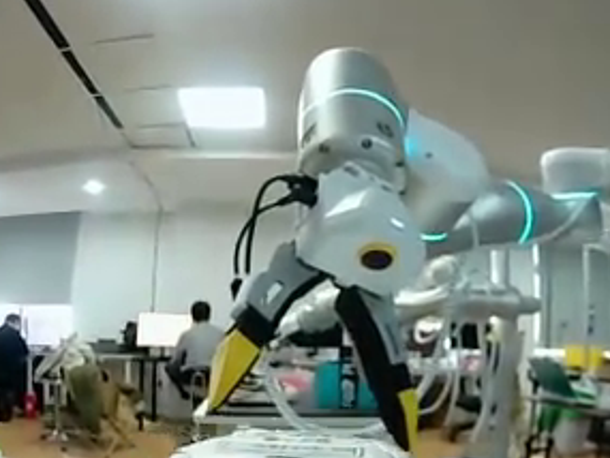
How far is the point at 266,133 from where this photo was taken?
3742 millimetres

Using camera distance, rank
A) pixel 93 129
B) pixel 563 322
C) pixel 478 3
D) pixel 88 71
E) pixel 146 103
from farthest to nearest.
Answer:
pixel 563 322, pixel 93 129, pixel 146 103, pixel 88 71, pixel 478 3

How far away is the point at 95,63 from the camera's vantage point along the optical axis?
251.0 centimetres

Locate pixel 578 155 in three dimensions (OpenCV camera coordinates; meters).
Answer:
(0.451, -0.152, 0.658)

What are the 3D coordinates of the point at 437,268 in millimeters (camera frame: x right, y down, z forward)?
(447, 120, 1486)

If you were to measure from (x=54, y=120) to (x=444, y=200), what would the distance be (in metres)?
3.522

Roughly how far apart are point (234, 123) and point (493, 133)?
2.032 meters

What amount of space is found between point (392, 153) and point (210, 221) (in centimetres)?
476.1

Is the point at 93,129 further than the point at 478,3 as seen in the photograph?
Yes

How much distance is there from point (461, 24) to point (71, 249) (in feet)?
14.579

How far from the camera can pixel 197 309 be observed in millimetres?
4108

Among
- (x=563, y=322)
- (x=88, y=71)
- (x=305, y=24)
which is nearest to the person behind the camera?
(x=305, y=24)

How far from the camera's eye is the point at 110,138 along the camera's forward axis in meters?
3.619

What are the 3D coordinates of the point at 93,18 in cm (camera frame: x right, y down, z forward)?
(-108.6, -121.7, 208.3)

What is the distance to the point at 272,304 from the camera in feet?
0.975

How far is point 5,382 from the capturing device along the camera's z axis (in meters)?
3.894

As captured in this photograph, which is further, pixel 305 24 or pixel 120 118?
pixel 120 118

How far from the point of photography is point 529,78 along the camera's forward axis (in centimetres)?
255.2

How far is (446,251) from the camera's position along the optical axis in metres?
0.551

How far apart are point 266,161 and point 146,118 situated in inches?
44.76

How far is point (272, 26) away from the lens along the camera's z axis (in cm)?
234.9

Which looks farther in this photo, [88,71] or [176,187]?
[176,187]

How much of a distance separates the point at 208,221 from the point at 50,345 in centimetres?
228.9
